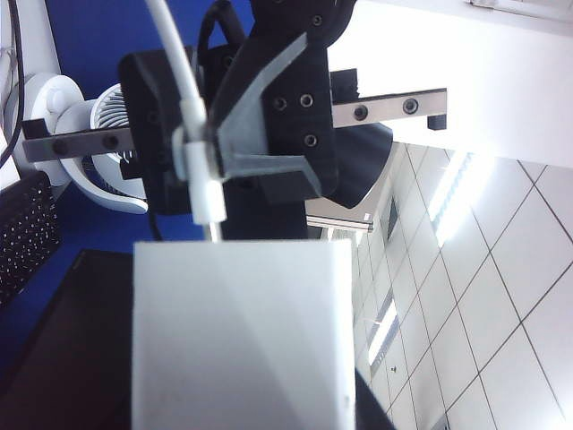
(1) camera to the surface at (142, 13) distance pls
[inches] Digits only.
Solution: 31
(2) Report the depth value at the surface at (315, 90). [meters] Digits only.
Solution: 0.16
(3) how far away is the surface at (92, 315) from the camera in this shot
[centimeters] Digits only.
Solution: 54
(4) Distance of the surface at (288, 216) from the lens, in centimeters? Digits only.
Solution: 18
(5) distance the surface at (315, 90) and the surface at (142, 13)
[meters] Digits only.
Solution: 0.76
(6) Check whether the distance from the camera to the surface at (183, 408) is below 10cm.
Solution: Yes.
